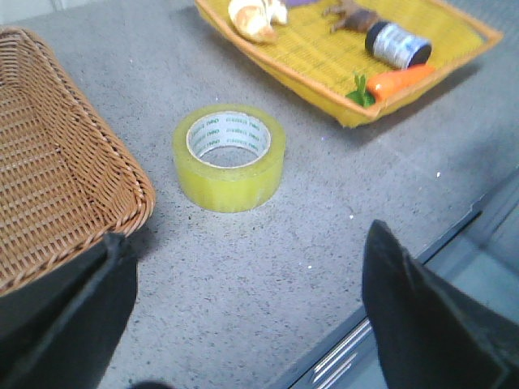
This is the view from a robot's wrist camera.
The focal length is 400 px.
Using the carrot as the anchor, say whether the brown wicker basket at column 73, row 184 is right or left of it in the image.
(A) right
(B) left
(B)
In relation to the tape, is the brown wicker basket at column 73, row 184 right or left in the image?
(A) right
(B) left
(B)
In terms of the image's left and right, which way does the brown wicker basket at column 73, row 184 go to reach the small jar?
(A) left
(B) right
(B)
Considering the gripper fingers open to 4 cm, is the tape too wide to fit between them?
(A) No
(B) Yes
(B)
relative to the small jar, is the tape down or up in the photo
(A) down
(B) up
(A)
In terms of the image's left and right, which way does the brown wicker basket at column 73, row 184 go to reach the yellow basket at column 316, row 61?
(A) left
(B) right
(B)
